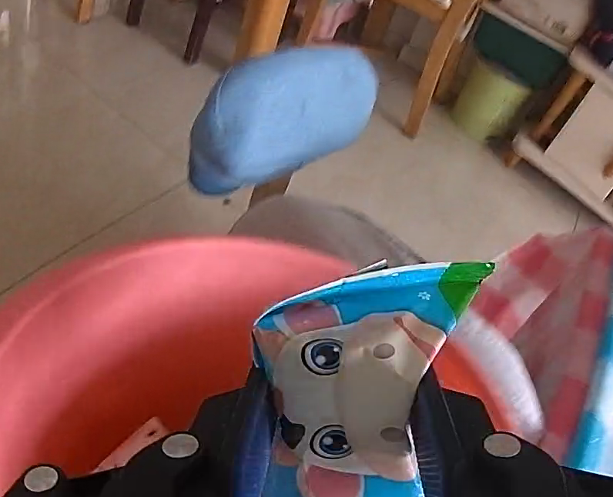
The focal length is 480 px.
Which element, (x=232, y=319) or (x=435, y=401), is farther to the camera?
(x=232, y=319)

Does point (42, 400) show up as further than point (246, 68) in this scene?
No

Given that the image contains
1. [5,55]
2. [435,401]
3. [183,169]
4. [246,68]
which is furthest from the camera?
[5,55]

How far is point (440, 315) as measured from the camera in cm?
11.1

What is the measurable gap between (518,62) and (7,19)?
1683 millimetres

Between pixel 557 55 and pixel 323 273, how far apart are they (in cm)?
134.2

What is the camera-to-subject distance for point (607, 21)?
107.0 cm

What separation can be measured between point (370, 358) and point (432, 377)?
0.015m

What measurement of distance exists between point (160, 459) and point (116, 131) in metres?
1.074

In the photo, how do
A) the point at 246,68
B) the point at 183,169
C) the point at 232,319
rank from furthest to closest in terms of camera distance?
the point at 183,169 → the point at 246,68 → the point at 232,319

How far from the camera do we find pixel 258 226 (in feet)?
1.050

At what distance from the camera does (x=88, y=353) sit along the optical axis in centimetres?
18.5

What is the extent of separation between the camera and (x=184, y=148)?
1.042 meters

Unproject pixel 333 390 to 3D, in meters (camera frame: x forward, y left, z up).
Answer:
(0.104, -0.006, -0.032)

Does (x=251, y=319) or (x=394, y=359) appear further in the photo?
(x=251, y=319)

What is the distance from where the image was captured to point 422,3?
3.558ft

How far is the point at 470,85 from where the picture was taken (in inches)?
55.50

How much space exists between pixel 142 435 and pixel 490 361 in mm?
197

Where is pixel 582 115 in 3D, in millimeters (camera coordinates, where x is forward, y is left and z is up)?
(1168, -794, 386)

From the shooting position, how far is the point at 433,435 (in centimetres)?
8.3

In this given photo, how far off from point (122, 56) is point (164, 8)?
38.1 cm

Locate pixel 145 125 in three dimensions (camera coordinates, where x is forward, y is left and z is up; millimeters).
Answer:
(1054, 384, 287)

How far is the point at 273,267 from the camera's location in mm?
207
